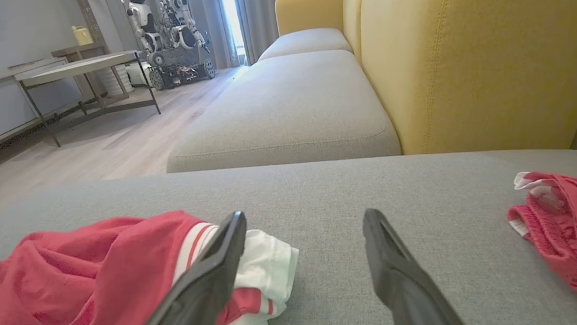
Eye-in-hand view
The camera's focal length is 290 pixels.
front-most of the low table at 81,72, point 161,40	The low table at 81,72
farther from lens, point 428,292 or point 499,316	Point 499,316
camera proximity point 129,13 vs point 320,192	Point 320,192
